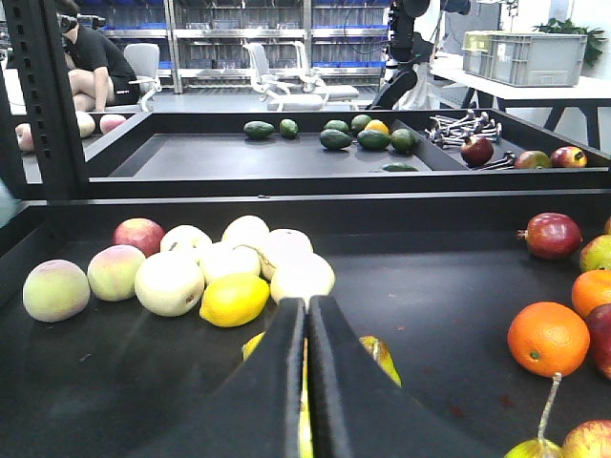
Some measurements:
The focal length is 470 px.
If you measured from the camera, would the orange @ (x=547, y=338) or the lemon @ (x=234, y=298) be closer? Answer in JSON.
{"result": "orange"}
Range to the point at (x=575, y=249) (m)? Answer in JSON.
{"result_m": 0.731}
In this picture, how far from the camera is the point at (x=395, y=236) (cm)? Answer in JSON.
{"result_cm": 85.0}
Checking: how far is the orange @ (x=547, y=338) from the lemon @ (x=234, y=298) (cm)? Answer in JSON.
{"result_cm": 34.7}
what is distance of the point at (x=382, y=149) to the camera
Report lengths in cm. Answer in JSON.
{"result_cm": 139.6}
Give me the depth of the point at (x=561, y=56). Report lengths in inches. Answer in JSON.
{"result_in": 80.7}
